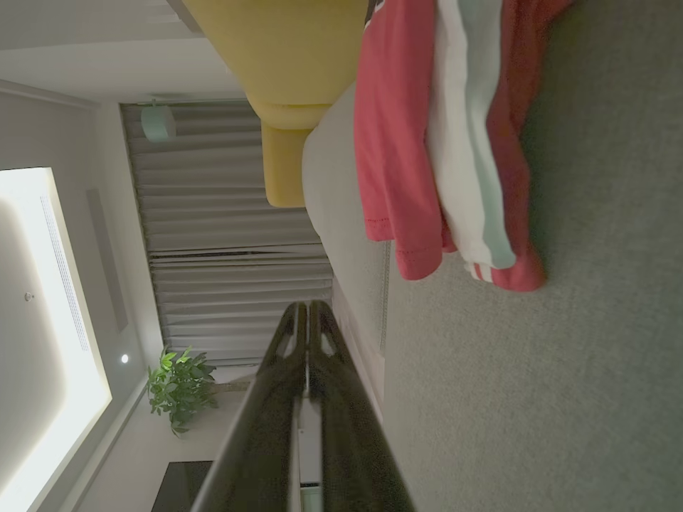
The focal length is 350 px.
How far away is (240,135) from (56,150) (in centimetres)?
159.7

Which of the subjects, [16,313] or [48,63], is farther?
[16,313]

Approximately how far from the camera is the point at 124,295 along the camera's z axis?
3706mm

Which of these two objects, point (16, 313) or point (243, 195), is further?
point (243, 195)

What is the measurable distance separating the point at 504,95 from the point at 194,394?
147.73 inches

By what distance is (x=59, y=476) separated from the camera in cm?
228.1

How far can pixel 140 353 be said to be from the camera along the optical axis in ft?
12.919

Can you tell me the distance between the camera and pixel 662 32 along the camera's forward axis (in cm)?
11.7

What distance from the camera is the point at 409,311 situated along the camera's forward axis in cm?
32.6

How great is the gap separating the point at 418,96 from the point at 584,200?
78mm

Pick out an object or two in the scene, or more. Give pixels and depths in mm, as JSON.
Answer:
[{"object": "garment", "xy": [439, 141], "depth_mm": 164}]

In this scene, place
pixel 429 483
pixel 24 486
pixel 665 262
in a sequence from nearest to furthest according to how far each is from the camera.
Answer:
pixel 665 262 < pixel 429 483 < pixel 24 486

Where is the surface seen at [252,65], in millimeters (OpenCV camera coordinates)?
(-203, -432, 806)

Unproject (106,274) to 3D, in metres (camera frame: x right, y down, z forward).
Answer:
(-2.427, 0.186, 3.368)

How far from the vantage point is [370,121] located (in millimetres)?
197

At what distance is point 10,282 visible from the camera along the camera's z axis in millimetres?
2187

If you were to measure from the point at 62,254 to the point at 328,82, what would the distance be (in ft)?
9.423

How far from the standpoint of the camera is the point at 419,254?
7.62 inches
